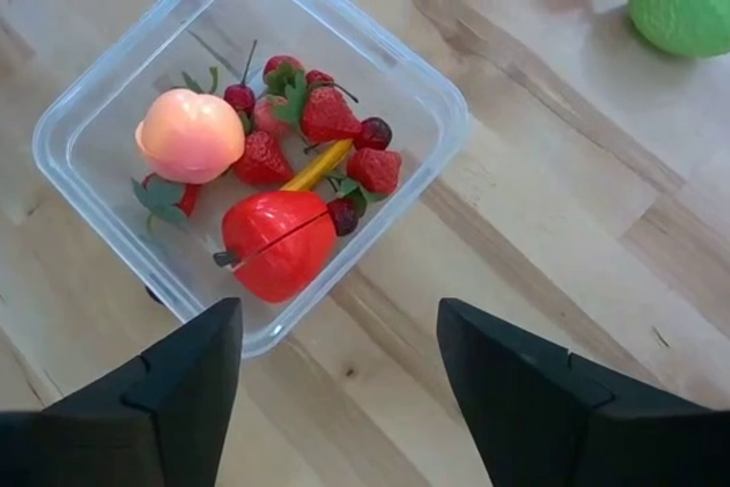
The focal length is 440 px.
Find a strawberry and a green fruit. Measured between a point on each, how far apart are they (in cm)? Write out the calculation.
Strawberry: at (262, 168), depth ≈ 25.5 cm
Green fruit: at (695, 27), depth ≈ 24.7 cm
Offset across the image ≈ 25.8 cm
Depth offset = 25.5 - 24.7 = 0.8 cm
Distance = sqrt(offset across the image^2 + depth offset^2) = sqrt(25.8^2 + 0.8^2) = 25.8 cm
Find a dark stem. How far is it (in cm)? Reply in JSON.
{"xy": [256, 39], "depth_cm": 29.9}
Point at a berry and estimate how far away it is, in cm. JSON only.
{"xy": [376, 134], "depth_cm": 25.8}
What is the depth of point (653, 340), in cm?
24.7
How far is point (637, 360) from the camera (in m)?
0.246
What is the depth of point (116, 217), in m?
0.285
